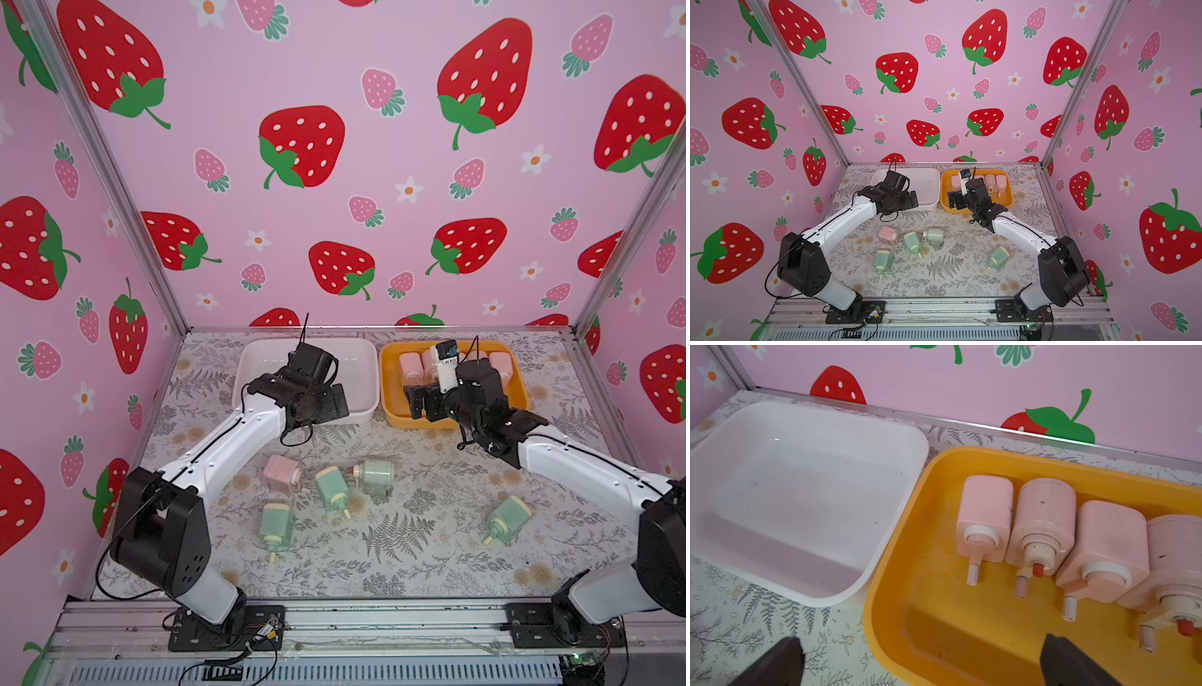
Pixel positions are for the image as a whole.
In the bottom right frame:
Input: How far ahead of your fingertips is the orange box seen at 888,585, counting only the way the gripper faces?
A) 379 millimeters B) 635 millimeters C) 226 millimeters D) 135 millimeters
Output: D
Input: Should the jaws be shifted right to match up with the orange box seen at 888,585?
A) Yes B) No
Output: B
